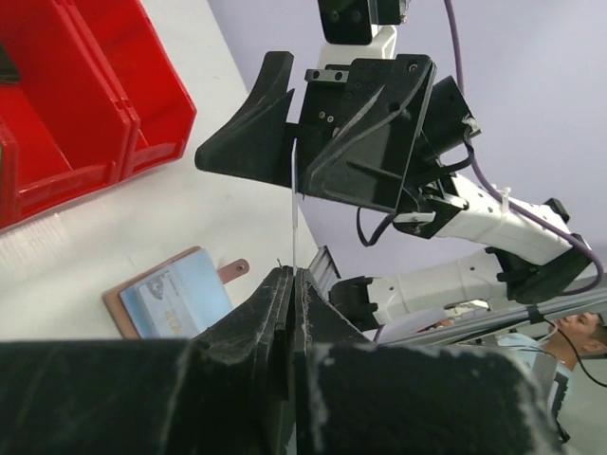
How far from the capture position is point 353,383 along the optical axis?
2.9 cm

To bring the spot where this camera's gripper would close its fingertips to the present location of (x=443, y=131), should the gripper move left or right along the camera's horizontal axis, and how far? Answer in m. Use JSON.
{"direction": "right", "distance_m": 0.113}

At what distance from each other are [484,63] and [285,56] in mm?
598

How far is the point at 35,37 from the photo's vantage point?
301 mm

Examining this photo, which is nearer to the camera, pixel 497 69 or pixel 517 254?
pixel 517 254

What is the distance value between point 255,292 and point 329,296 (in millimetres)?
503

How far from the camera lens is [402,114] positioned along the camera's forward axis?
217 millimetres

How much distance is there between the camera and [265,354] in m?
0.065

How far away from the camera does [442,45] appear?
27.38 inches

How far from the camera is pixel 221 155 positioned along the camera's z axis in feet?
0.752

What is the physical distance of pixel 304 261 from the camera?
77.8 centimetres

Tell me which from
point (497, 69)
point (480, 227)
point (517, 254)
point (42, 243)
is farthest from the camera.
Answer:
point (497, 69)

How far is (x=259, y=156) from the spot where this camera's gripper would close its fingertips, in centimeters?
13.3

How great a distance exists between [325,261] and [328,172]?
68.5cm

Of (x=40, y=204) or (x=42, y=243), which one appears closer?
(x=40, y=204)

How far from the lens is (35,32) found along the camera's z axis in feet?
0.981

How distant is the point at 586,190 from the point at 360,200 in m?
0.754

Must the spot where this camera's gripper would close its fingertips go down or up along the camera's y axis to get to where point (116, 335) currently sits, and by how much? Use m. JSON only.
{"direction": "down", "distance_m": 0.082}

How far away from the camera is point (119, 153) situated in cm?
32.6

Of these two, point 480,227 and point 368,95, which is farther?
point 480,227

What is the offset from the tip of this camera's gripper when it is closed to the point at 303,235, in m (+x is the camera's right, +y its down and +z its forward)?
(-0.004, 0.003, 0.673)

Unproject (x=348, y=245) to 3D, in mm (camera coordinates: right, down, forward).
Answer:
(97, 43, 866)

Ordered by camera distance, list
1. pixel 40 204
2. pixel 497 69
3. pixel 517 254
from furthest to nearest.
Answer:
pixel 497 69, pixel 517 254, pixel 40 204

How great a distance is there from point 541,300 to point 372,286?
0.224 meters

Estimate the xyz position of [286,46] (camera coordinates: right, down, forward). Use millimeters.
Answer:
(-44, -376, 763)

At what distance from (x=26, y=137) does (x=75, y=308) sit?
0.152m

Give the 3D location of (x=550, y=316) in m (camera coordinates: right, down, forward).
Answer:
(0.497, 0.184, 0.739)
